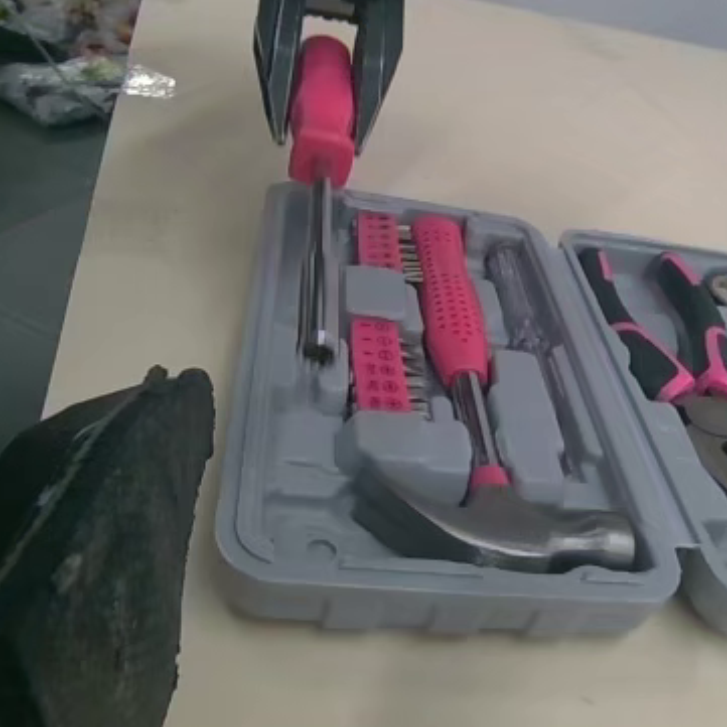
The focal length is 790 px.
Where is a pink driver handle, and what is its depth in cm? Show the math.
Location: (321, 119)
Endpoints: (320, 175), (325, 36)
Size in the image = √((325 − 320)² + (175 − 36)²) = 139 px
Physical size ≈ 4.8 cm
Depth = focal length × physical size / size in the image = 790 × 4.8 / 139 = 27.3 cm
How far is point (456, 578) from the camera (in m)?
0.188
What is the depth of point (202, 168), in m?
0.364
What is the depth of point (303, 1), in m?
0.259
